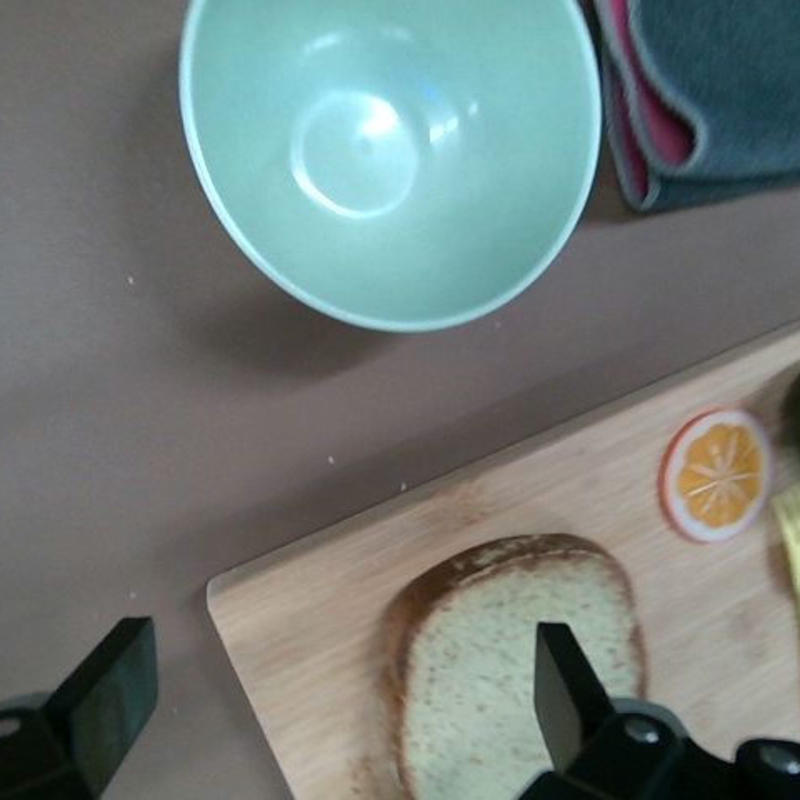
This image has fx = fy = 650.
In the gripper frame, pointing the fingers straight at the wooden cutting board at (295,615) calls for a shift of 2.4 centimetres to the left and 2.6 centimetres down.
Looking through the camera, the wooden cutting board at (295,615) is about 23.5 centimetres away.
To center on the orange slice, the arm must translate right.
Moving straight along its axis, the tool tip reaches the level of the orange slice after 11.2 centimetres.
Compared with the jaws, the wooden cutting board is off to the left.
